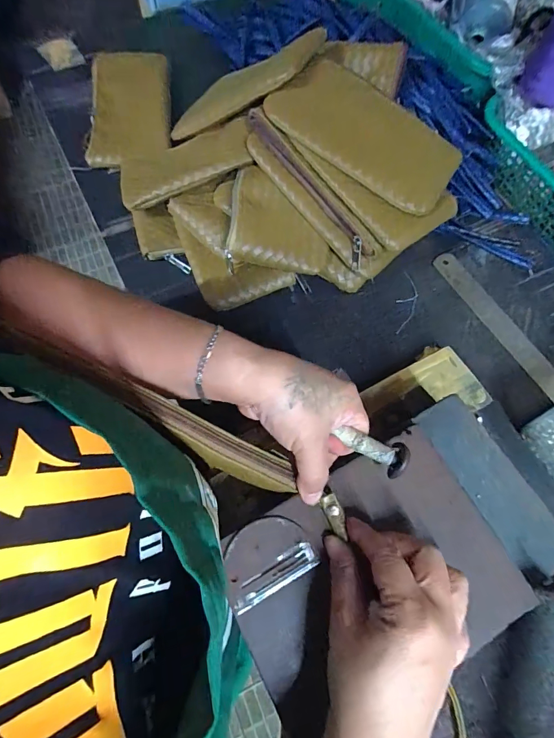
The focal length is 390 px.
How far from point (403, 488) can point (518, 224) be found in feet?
1.39

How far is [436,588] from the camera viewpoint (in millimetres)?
215

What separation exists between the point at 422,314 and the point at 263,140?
26.6cm

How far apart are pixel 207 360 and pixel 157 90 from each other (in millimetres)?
476

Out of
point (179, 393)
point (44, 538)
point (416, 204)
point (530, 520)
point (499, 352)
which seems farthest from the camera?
point (499, 352)

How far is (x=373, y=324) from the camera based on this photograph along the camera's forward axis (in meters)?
0.45

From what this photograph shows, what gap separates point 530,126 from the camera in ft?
1.60

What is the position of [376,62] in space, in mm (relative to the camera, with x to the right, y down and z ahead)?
(115, -354, 447)

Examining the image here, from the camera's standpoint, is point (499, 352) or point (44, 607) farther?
point (499, 352)

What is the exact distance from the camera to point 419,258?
47.9 centimetres

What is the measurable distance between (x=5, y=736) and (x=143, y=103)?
64.2 centimetres

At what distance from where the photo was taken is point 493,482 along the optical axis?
0.29 m

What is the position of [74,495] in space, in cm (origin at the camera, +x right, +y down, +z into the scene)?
(-7.4, 4.6, 14.1)

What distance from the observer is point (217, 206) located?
1.493ft

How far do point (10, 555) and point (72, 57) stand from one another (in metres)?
0.76

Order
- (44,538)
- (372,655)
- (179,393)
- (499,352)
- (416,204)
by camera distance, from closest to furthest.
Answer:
(44,538)
(372,655)
(179,393)
(416,204)
(499,352)

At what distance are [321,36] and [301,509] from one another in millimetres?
510

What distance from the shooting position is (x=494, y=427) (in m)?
0.39

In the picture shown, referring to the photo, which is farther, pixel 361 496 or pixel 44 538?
pixel 361 496

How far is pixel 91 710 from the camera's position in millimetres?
149

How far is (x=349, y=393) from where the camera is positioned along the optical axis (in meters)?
0.26

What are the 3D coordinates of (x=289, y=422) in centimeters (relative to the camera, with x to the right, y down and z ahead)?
(0.8, 3.2, 23.3)
